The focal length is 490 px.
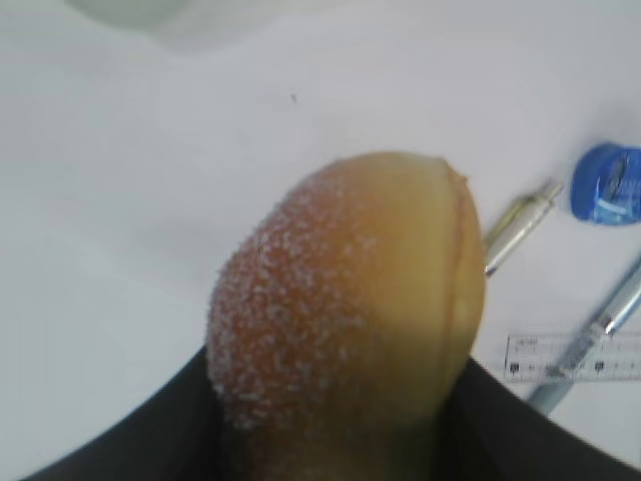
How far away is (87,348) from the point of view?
0.864 ft

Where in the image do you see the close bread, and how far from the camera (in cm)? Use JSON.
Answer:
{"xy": [346, 311], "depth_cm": 7.4}

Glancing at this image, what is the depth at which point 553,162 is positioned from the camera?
10.15 inches

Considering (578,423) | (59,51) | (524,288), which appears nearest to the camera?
(59,51)

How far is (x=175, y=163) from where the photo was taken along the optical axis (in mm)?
242

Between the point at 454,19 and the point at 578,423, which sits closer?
the point at 454,19

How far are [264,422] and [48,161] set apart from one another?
21.0 cm

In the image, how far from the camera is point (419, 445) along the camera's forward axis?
0.083m

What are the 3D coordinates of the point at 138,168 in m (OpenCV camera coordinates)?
(-0.089, -0.027, 0.242)

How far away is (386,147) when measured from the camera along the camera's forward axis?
0.815ft

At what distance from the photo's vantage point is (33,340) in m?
0.260

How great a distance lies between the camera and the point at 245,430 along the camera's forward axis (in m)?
0.080

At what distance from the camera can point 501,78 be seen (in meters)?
0.244

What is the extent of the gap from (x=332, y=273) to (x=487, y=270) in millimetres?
208

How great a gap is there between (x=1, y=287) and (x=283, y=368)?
23.6 cm

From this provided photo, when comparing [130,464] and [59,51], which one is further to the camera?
[59,51]

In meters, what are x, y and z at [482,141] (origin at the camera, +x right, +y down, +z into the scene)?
(0.082, -0.042, 0.252)

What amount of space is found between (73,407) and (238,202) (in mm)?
146
